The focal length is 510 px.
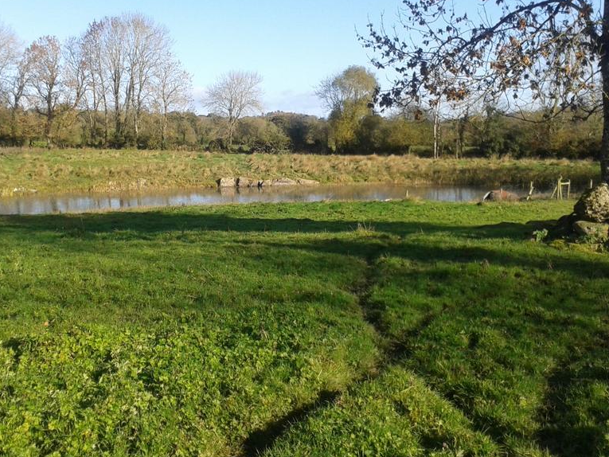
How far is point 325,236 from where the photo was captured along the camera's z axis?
13724 millimetres

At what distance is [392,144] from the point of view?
204 ft

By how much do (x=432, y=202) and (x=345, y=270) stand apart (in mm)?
15223

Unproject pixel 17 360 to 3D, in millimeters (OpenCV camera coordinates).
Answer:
(-3101, 1422, 5446)

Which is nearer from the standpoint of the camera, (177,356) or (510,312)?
(177,356)

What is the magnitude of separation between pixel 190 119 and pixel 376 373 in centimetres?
7066

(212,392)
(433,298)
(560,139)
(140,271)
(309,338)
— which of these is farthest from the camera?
(560,139)

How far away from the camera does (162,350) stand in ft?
18.3

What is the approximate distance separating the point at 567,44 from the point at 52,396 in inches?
420

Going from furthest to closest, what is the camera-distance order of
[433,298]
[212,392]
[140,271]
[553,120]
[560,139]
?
[560,139], [553,120], [140,271], [433,298], [212,392]

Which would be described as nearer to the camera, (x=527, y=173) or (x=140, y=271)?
(x=140, y=271)

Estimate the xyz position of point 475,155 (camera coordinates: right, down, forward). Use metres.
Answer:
(18.94, -8.06, 57.62)

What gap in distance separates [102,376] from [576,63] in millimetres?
9664

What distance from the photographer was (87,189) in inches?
1450

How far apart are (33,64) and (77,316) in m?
55.2

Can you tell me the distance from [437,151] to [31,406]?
59068 millimetres

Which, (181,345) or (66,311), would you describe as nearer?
(181,345)

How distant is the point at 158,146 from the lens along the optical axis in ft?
190

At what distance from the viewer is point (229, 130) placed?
67.2m

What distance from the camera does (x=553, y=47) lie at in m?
10.2

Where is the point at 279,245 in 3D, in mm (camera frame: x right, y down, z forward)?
(-584, 405, 12086)

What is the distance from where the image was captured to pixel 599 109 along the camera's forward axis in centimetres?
1190

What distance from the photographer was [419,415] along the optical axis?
4669 millimetres
